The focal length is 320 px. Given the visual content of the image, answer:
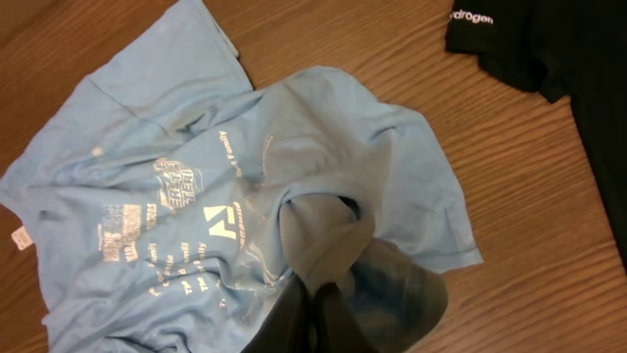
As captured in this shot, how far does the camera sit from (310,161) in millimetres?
348

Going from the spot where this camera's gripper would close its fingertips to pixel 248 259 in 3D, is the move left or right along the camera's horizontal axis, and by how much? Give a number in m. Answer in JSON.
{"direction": "left", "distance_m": 0.073}

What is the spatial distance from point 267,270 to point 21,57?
16.79 inches

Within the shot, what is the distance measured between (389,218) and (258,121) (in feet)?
0.601

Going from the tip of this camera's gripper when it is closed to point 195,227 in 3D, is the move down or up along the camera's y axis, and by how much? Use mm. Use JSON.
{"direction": "down", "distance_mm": 28}

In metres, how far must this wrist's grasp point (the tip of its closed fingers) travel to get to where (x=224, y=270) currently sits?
0.308

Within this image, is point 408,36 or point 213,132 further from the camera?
point 213,132

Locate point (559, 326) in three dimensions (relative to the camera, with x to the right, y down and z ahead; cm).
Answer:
(25.8, 15.6, 32.6)

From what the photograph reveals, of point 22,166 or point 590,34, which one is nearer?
point 590,34

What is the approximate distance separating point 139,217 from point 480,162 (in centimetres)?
40.2

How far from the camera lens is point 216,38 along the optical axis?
14.77 inches

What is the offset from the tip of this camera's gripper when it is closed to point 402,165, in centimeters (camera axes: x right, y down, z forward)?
(10.0, -4.6, 25.3)

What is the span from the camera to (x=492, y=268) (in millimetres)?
335

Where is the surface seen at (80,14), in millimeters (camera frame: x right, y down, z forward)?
(-294, -206, 402)

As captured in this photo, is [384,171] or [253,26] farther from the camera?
[253,26]

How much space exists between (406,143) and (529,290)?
0.658 feet

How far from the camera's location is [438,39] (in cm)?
34.1

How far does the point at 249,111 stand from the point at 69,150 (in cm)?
24.6

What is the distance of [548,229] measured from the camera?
0.327 metres

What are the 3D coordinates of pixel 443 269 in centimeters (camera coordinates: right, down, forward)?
(14.3, 10.1, 34.1)

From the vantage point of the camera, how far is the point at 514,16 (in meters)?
0.316

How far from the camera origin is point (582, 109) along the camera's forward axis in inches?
12.53

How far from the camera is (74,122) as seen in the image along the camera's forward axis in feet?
1.320

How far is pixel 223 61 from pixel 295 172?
158 millimetres

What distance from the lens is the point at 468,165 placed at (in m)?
0.338
